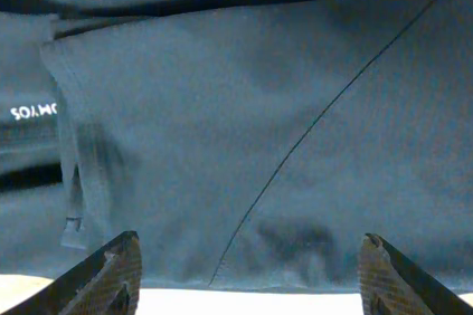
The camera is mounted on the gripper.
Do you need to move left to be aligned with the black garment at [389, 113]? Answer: no
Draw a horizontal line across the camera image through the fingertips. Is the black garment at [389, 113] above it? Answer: Yes.
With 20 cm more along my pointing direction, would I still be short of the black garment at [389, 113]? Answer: no
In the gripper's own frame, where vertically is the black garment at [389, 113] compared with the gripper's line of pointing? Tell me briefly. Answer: Around 0.3 cm up, I think.
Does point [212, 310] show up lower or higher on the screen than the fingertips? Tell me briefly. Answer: In the picture, point [212, 310] appears lower than the fingertips.
